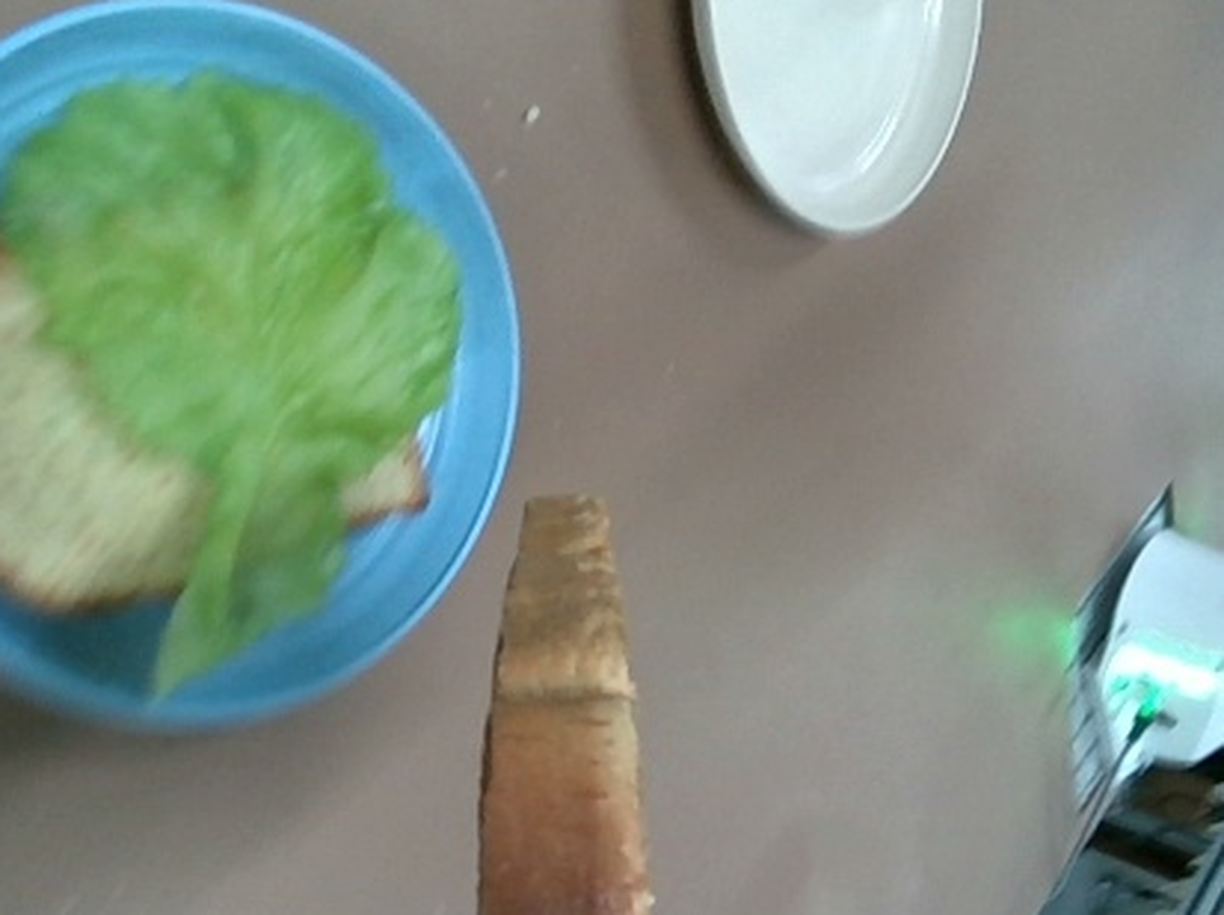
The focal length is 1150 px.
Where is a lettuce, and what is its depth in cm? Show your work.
Location: (256, 306)
Edges: (173, 87), (337, 572)
Size in pixels = √((337 − 173)² + (572 − 87)²) = 512 px
Actual size ≈ 14.8 cm
Depth = focal length × actual size / size in pixels = 1150 × 14.8 / 512 = 33.2 cm
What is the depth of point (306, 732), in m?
0.418
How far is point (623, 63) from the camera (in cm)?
44.7
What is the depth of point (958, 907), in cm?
84.8
